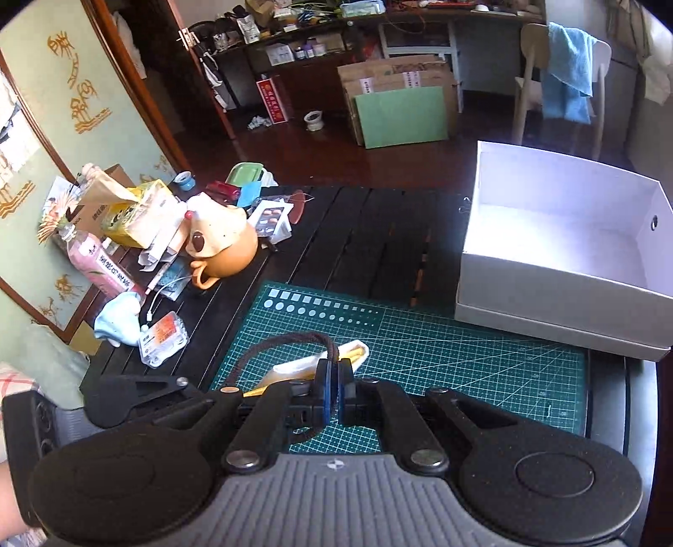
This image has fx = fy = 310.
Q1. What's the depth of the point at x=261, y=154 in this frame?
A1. 1770 millimetres

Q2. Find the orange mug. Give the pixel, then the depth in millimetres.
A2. x=227, y=253, 431 millimetres

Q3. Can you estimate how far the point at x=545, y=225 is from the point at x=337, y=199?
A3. 347 millimetres

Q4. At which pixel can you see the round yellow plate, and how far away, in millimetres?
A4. not in the image

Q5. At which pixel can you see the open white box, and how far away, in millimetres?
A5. x=547, y=290, 231 millimetres

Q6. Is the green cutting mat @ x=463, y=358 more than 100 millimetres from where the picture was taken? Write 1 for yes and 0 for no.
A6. 1

